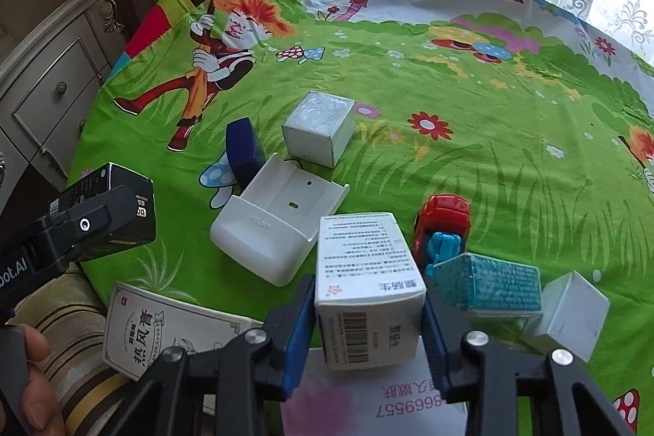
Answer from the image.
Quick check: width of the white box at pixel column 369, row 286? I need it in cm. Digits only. 3.8
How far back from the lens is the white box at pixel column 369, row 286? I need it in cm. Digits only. 10.0
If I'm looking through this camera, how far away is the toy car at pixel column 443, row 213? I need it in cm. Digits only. 16.4
